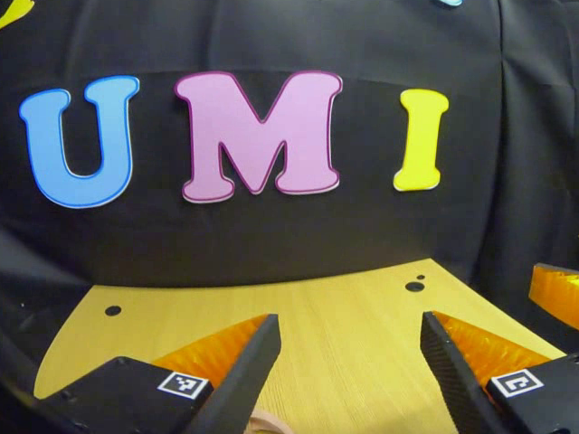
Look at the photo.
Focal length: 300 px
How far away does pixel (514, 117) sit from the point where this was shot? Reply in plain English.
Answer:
Estimated at 69.8 centimetres.
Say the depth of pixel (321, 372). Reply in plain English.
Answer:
47.9 centimetres, roughly.
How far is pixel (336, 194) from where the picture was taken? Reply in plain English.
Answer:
Pixel (336, 194) sits about 71.0 centimetres away.
